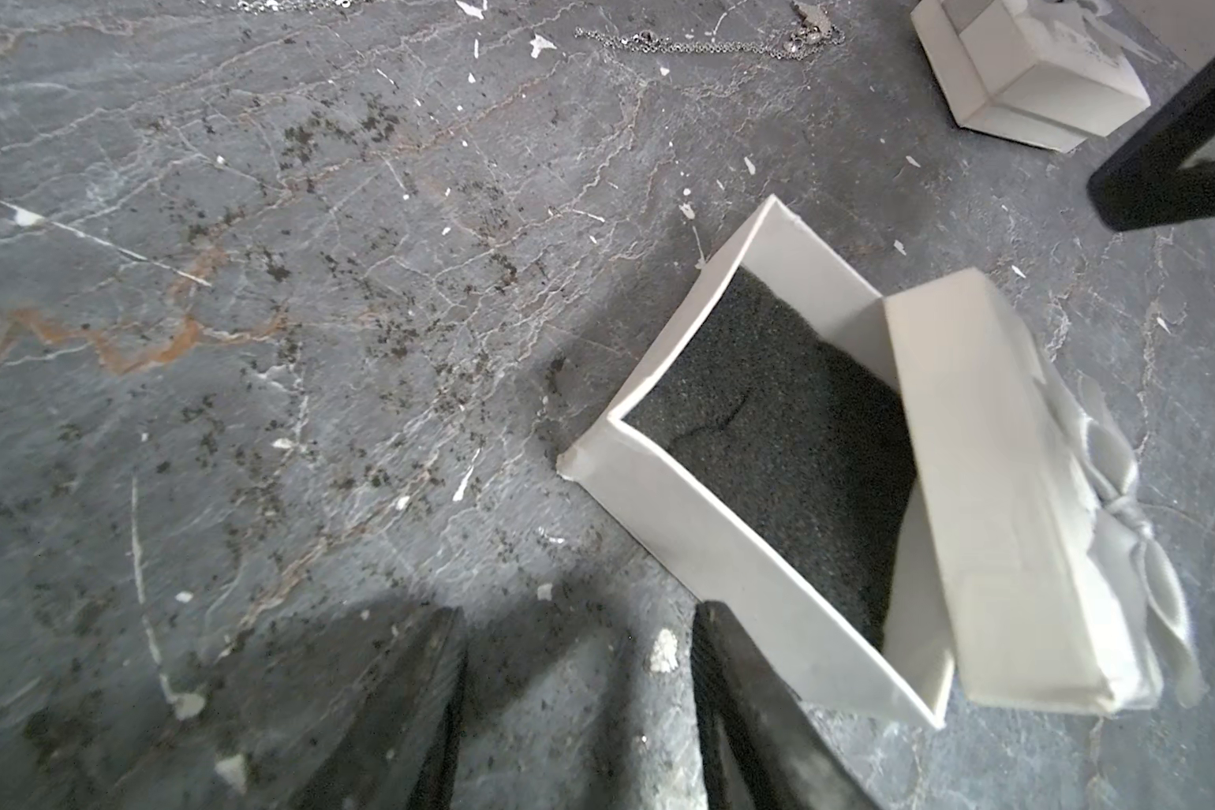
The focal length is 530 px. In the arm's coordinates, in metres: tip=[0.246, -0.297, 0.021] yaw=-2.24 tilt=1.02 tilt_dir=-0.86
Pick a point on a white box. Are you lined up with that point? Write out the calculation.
White box: pixel (1046, 71)
Spot straight below the gripper: (565, 644)
Error right in the image ≈ 0.189 m
Error up in the image ≈ 0.192 m
Image right, in the arm's axes = (cos(yaw), sin(yaw)) = (cos(-2.24), sin(-2.24)) = (-0.620, -0.784)
Image up, in the arm's axes = (-sin(yaw), cos(yaw)) = (0.784, -0.620)
Move = error right × image right + error up × image up = 0.189 × (-0.620, -0.784) + 0.192 × (0.784, -0.620) = (0.033, -0.267) m
Goal = tip + move = (0.246, -0.297) + (0.033, -0.267) = (0.279, -0.564) m
Distance to move = √(0.033² + (-0.267)²) = 0.269 m
Lined up (within 0.02 m)? 0.269 ≥ 0.02, so no
